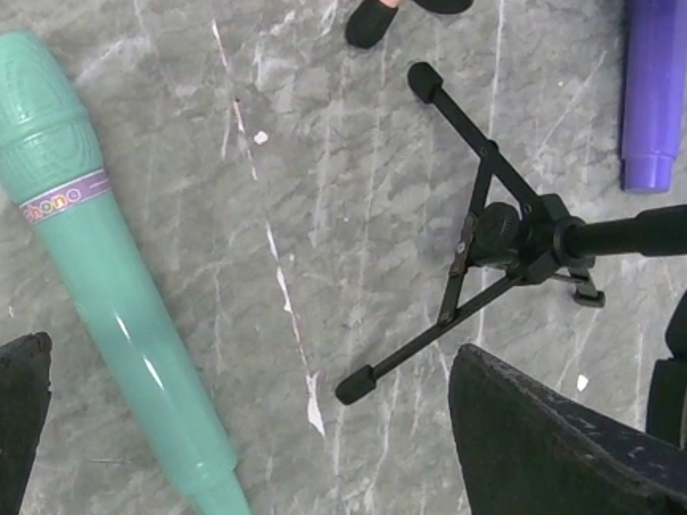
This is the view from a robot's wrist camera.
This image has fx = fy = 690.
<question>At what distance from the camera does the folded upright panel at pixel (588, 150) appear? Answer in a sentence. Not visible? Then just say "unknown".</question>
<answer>unknown</answer>
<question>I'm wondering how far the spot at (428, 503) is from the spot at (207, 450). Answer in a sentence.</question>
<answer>The actual distance between the spot at (207, 450) and the spot at (428, 503) is close to 14.3 centimeters.</answer>
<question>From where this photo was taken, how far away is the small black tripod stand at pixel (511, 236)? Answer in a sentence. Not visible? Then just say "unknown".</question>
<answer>Measured from the camera, the small black tripod stand at pixel (511, 236) is 30.9 centimeters away.</answer>
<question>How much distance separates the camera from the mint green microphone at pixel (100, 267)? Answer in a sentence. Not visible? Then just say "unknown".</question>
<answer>Relative to the camera, the mint green microphone at pixel (100, 267) sits at a depth of 26.7 centimeters.</answer>
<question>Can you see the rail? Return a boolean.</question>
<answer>False</answer>
